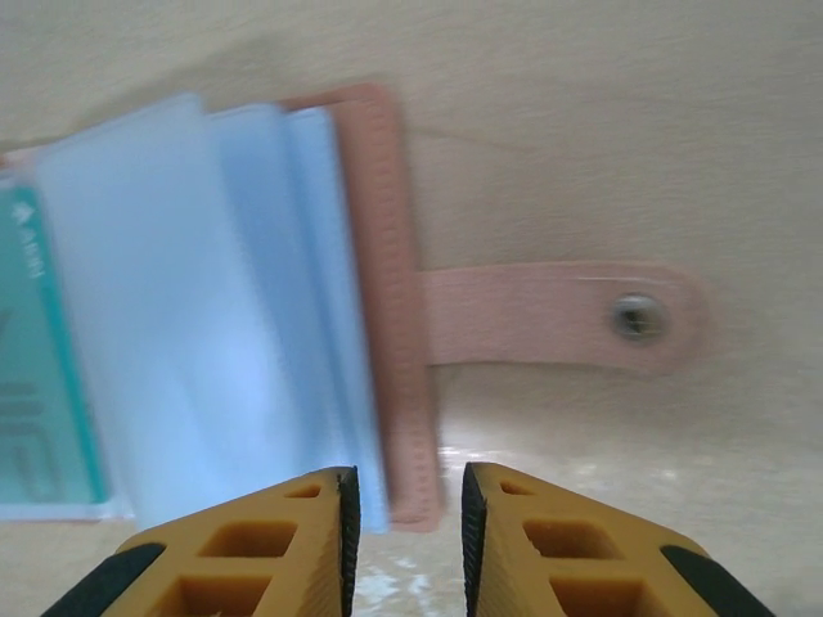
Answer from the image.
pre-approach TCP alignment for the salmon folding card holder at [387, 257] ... left: 1 centimeter and up: 3 centimeters
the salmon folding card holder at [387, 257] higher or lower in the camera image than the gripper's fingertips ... higher
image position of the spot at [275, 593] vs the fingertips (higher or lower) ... lower
